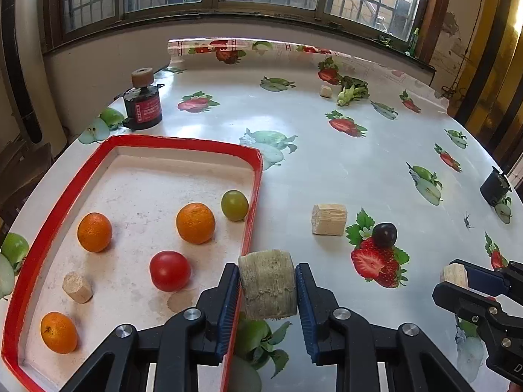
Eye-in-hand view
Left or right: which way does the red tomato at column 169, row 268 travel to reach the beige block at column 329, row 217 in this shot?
right

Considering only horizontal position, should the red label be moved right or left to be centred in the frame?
right

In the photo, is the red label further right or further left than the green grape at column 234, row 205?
left

